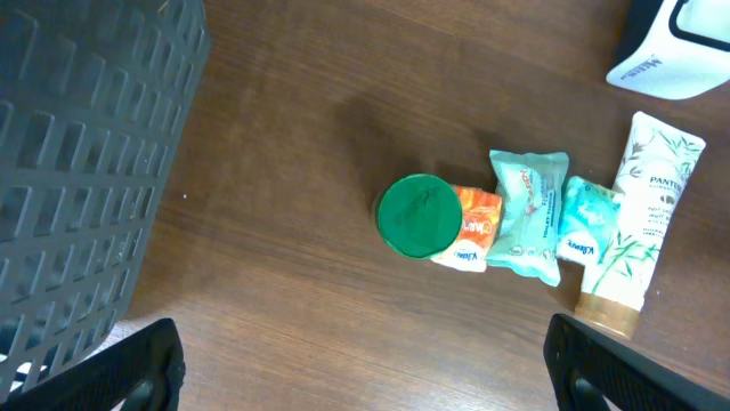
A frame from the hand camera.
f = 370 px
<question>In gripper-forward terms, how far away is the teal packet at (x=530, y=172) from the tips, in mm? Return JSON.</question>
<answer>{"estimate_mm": 246}</answer>
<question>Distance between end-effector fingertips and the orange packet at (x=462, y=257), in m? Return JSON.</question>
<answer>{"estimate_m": 0.265}</answer>
